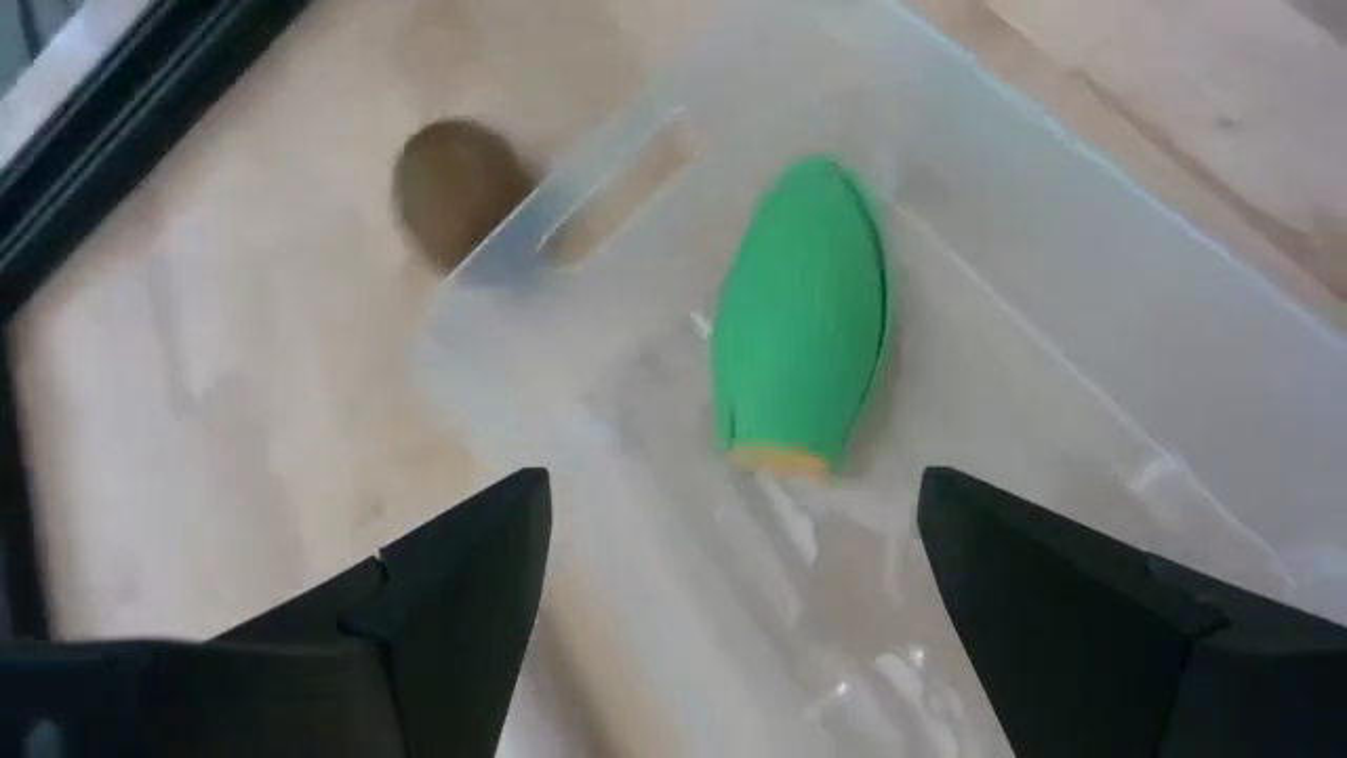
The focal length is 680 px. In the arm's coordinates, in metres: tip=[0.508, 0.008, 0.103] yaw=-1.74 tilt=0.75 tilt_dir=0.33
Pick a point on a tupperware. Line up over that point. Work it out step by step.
Tupperware: at (1011, 422)
Going straight down, the gripper lands at: (855, 541)
Offset right in the picture ≈ 0.044 m
Offset up in the picture ≈ 0.031 m
Picture right, in the arm's axes = (cos(yaw), sin(yaw)) = (cos(-1.74), sin(-1.74)) = (-0.168, -0.986)
Picture up, in the arm's axes = (-sin(yaw), cos(yaw)) = (0.986, -0.168)
Move = offset right × picture right + offset up × picture up = 0.044 × (-0.168, -0.986) + 0.031 × (0.986, -0.168) = (0.023, -0.049) m
Goal = tip + move = (0.508, 0.008) + (0.023, -0.049) = (0.531, -0.041) m
Distance to move = √(0.023² + (-0.049)²) = 0.054 m
Lined up to begin with (within 0.02 m)? 0.054 ≥ 0.02, so no
